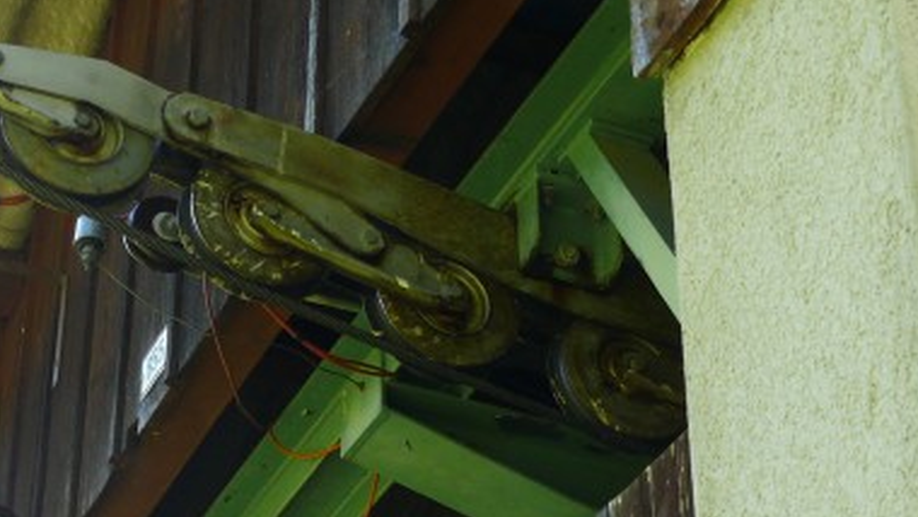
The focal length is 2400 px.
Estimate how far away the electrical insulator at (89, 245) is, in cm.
380.7
